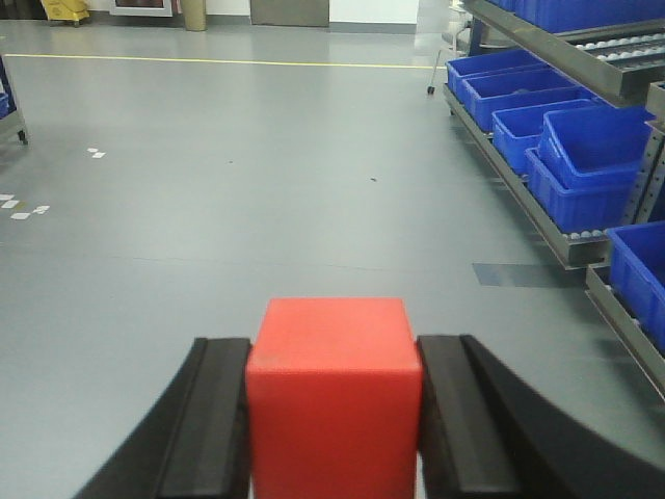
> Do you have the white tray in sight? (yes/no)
no
